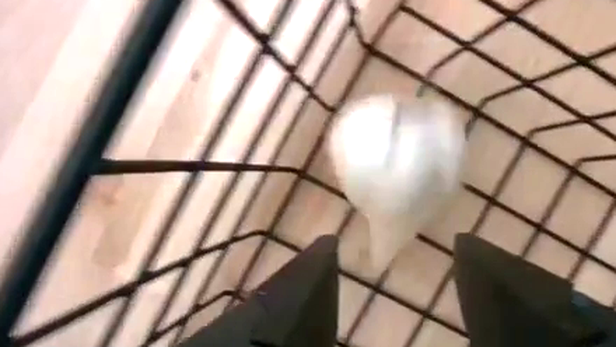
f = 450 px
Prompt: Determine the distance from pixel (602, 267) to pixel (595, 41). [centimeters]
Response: 10.1

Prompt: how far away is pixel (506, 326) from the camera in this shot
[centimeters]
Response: 7.3

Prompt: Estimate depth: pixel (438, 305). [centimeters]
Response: 19.5

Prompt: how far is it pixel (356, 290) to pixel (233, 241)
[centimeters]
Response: 5.8

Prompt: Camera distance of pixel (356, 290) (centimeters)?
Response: 19.3

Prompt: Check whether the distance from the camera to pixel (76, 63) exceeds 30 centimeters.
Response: no

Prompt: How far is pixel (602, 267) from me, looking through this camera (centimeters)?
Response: 19.3

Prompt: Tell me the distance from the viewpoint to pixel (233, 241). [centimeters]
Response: 17.4

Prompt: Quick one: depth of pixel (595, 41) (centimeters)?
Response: 18.5

